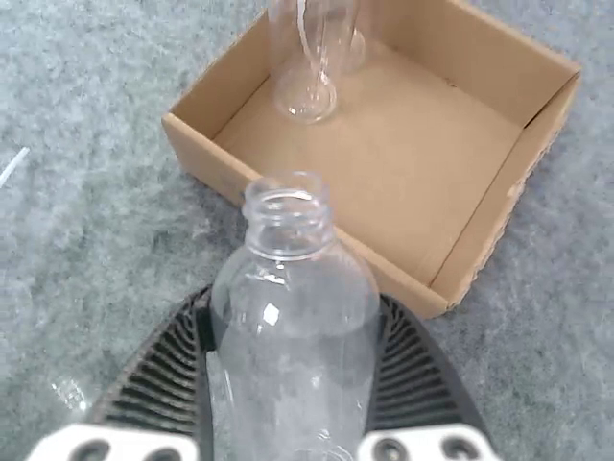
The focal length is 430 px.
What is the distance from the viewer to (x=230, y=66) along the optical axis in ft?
0.770

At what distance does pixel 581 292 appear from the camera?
0.252 meters

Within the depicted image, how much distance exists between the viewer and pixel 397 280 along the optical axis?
0.188 metres

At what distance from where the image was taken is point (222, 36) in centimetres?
29.2

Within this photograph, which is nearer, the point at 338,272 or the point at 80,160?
the point at 338,272

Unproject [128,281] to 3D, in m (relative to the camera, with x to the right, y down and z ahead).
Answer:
(-0.100, 0.027, 0.230)

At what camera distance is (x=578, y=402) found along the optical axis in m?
0.230

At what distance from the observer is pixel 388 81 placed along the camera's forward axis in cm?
28.8

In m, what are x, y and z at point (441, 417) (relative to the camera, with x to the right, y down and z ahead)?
(0.024, 0.036, 0.084)

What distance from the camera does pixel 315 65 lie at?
0.274 metres

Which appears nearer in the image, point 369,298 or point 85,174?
point 369,298

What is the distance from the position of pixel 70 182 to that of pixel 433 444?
0.796ft

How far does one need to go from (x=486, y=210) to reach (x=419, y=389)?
0.164 metres

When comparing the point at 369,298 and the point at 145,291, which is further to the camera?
the point at 145,291

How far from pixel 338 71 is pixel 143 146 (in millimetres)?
132

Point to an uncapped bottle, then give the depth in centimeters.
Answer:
(291, 287), 11.0 centimeters

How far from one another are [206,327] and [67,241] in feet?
0.520

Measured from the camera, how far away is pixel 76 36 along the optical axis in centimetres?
28.4
